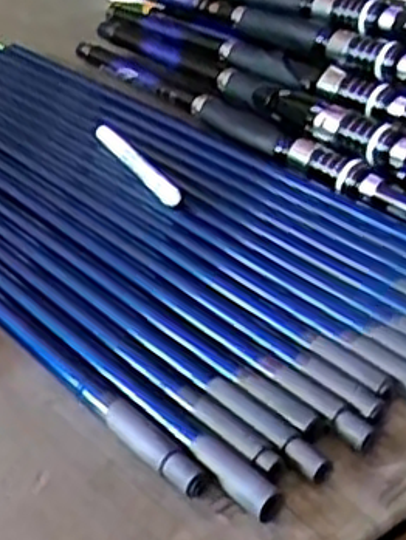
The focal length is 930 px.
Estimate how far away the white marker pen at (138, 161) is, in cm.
65.2
